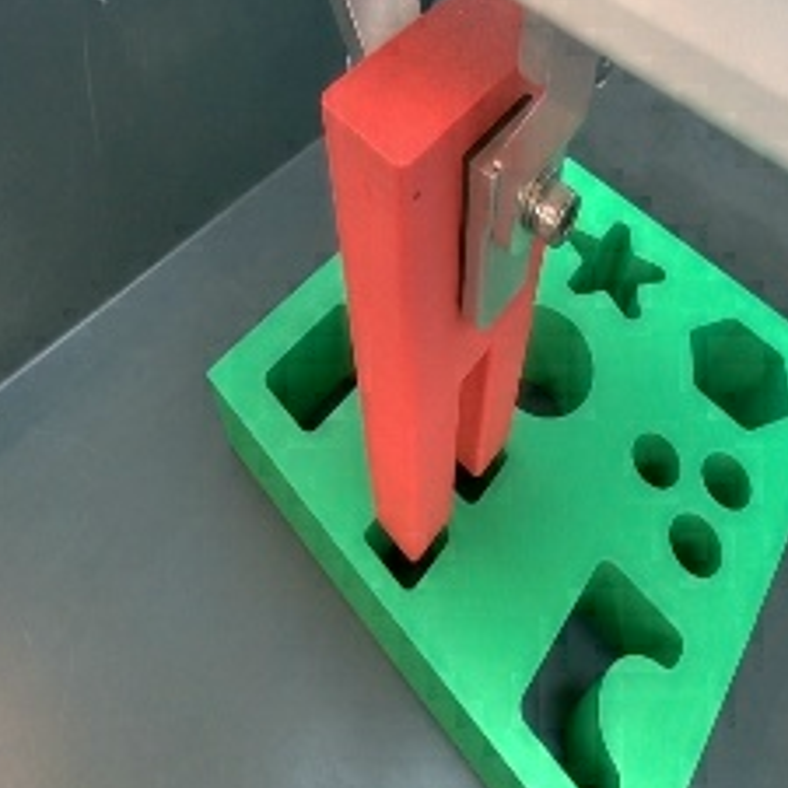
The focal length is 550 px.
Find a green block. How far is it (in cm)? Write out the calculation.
Position in the image: (583, 628)
Opposite edges: (375, 632), (784, 319)
Size in pixels = sqrt((784 - 375)^2 + (632 - 319)^2) = 515 px
True size: about 24.4 cm
Depth = focal length * true size / size in pixels = 550 * 24.4 / 515 = 26.1 cm
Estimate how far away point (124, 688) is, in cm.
23.8
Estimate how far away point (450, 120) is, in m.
0.104
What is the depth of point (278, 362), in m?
0.262
